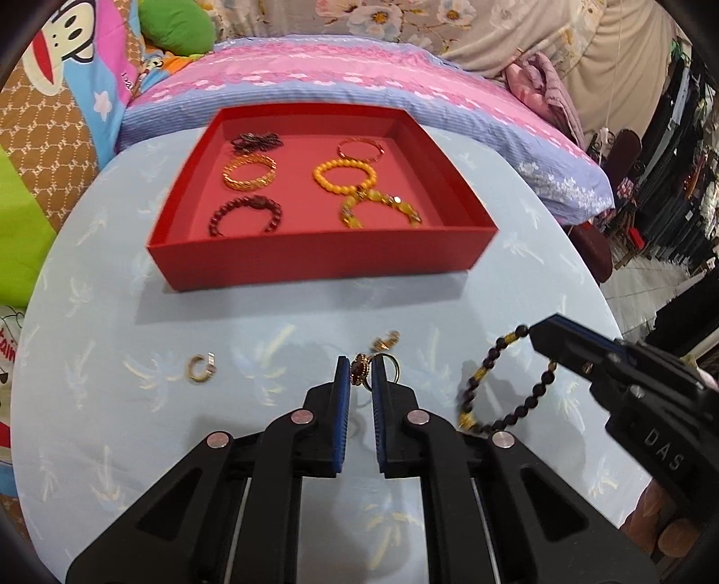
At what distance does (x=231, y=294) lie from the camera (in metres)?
0.180

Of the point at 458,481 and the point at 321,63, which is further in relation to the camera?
the point at 321,63

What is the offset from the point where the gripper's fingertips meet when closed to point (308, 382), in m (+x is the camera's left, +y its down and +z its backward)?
(0.030, 0.020, -0.027)

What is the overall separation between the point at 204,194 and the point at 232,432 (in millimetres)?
216

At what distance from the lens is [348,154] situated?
0.299 meters

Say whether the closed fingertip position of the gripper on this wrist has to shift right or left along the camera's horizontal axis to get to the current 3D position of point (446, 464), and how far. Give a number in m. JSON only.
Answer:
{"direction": "right", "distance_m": 0.023}

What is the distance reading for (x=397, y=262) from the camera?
0.193 m

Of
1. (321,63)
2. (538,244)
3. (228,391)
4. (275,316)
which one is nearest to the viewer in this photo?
(228,391)

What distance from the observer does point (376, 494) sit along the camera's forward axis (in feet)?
0.412

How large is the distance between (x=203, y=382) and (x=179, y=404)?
0.022 m

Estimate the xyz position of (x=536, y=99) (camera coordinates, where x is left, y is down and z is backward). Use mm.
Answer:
(-691, -749, -711)

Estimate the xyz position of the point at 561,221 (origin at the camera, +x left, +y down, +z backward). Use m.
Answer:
(-0.513, -0.179, -0.547)

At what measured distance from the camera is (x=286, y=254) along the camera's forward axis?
164 millimetres

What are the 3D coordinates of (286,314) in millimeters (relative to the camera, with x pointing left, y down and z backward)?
(49, 15, -179)

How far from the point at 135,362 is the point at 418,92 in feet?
1.980

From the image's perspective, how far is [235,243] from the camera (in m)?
0.146

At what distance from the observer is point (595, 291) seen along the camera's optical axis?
0.823 ft

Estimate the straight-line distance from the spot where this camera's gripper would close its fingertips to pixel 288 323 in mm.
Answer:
66

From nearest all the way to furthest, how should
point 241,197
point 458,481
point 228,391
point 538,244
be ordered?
point 458,481, point 228,391, point 241,197, point 538,244

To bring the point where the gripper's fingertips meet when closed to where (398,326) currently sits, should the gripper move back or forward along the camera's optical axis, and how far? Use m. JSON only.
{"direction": "forward", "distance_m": 0.056}

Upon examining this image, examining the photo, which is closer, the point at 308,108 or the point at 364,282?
the point at 364,282

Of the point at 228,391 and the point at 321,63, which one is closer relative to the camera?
the point at 228,391

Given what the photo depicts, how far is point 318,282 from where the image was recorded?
196mm

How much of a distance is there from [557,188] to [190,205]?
70.0 centimetres

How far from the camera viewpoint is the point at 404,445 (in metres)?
0.071

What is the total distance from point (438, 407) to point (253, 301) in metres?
0.141

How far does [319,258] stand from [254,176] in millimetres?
152
